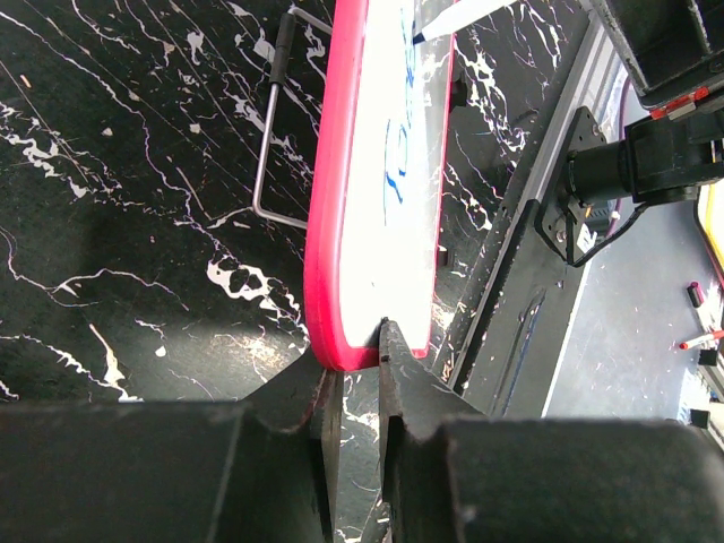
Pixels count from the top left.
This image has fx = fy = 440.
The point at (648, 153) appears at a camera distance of 16.7 inches.
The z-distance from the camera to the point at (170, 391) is 9.9 inches.
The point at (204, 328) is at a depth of 10.5 inches.
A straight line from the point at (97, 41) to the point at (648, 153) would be 18.2 inches long.
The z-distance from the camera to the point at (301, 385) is 3.6 inches.
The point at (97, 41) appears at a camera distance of 9.5 inches.
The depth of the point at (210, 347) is 10.5 inches.
